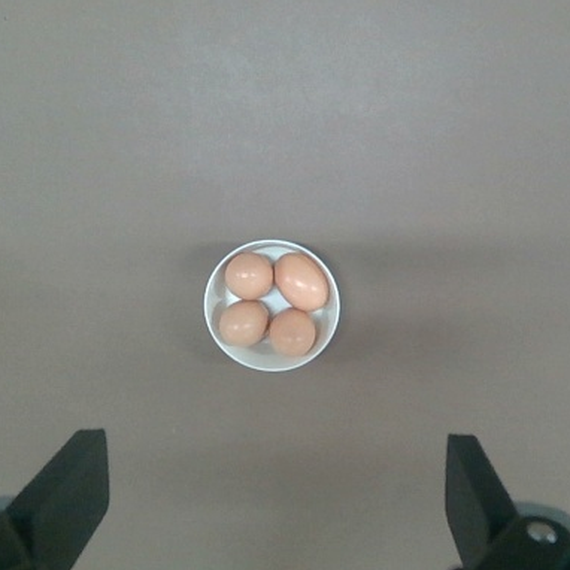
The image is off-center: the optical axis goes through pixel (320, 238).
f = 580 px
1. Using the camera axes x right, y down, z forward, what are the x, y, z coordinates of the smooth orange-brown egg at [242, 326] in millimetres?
[-68, 77, 504]
